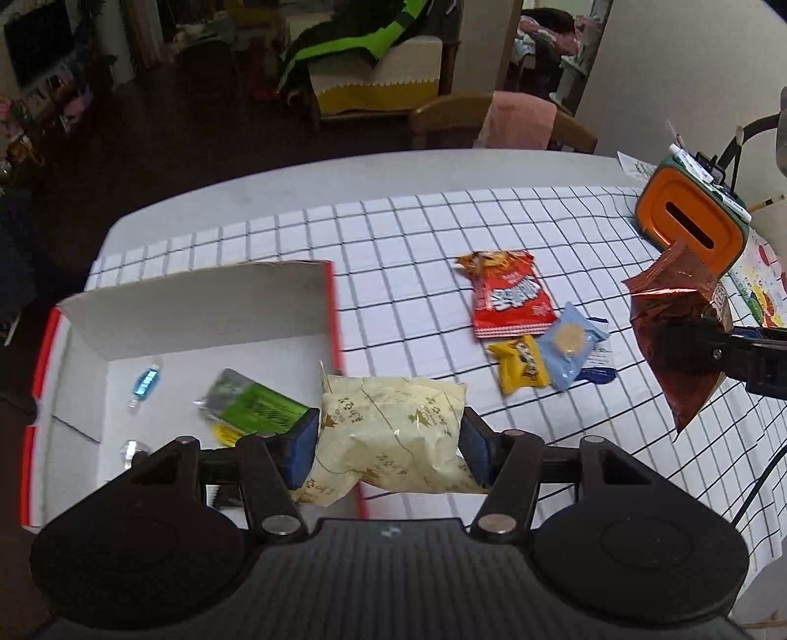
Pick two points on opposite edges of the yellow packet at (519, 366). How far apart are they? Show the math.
Real span ~ 4.8 cm
Opposite edges: (510, 340), (526, 386)
Apparent span = sqrt((526 - 510)**2 + (386 - 340)**2) = 49 px
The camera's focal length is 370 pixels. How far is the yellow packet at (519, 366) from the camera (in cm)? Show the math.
Distance from the camera = focal length * real span / apparent span = 370 * 4.8 / 49 = 36.2 cm
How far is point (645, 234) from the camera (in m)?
0.494
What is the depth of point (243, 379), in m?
0.304
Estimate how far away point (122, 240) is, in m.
0.427
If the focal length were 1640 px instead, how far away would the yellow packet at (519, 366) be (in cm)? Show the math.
Distance from the camera = focal length * real span / apparent span = 1640 * 4.8 / 49 = 160.7 cm
